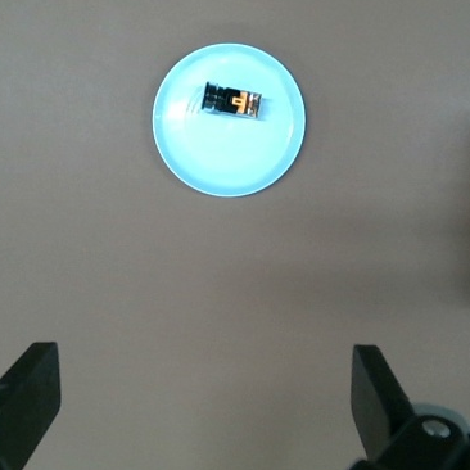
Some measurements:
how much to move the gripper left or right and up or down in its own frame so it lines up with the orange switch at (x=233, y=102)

Aligning the claw with the orange switch at (x=233, y=102) in the gripper's own frame takes 0.2 in right and 4.8 in up.

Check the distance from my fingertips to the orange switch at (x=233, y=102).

The distance from the fingertips to the orange switch at (x=233, y=102) is 17.7 in.

